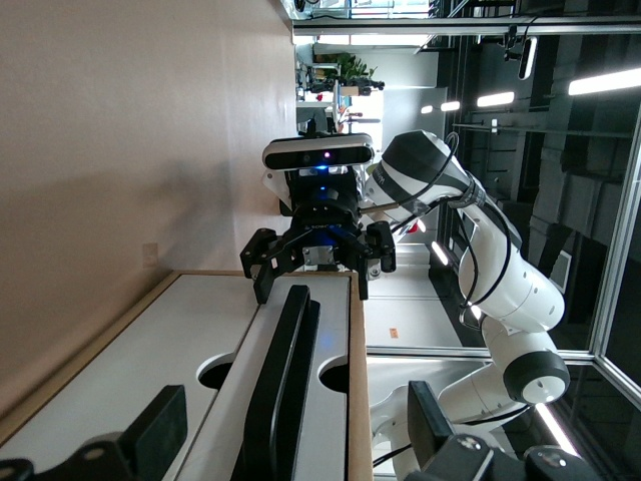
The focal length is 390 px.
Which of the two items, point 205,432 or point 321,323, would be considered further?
point 321,323

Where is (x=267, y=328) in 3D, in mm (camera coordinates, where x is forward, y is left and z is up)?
(313, 45, -67)

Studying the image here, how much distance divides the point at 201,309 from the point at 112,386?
0.339 feet

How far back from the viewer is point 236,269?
2.236 feet

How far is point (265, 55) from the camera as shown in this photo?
2.948 feet

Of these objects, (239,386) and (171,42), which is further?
(171,42)

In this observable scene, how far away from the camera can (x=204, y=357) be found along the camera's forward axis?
28.1 cm

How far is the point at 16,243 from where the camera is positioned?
22.7 centimetres

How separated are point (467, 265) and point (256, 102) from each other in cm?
53.2

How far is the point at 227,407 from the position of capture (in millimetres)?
231

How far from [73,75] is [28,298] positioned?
157 millimetres

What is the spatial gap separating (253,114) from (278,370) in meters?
0.673

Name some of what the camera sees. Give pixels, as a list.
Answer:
- handle (285, 381)

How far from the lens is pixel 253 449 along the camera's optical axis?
17.3 centimetres

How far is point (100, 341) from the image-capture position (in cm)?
29.7

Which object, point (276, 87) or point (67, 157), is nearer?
point (67, 157)

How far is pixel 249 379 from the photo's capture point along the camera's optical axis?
0.834 ft

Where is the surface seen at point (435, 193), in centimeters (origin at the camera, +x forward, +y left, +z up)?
(52.9, -15.2, 6.9)
